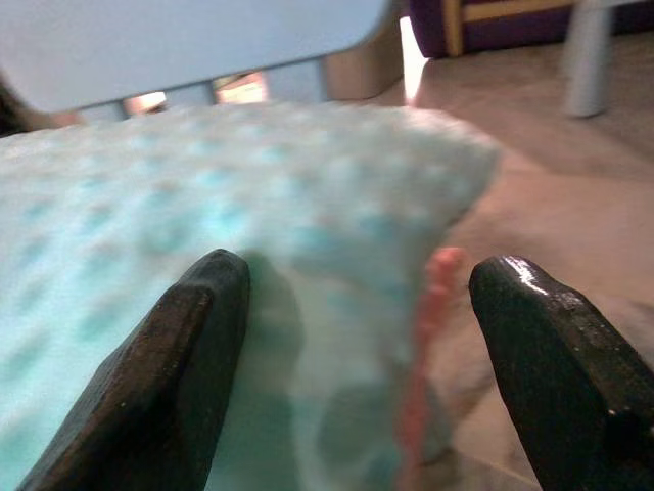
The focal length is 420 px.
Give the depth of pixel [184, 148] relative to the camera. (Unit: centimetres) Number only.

17.9

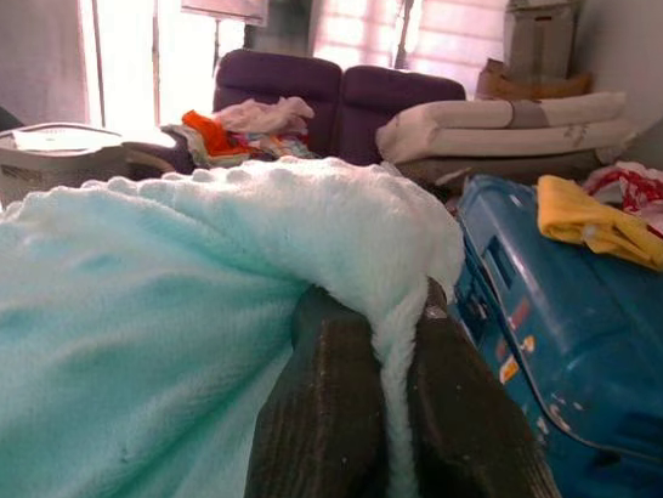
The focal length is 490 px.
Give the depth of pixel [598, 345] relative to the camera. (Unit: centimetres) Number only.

53.1

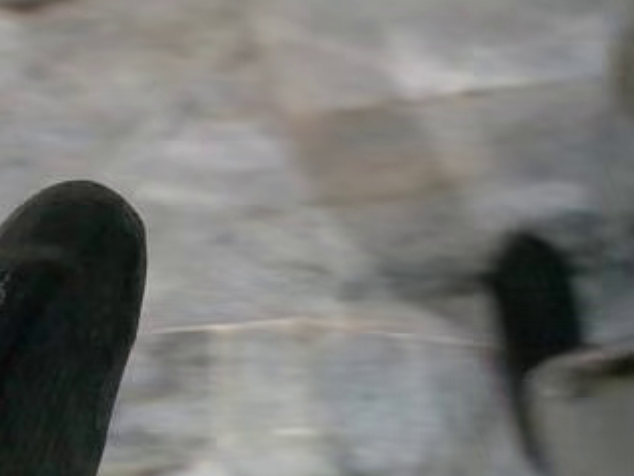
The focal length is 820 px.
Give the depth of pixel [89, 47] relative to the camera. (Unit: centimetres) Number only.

73.2

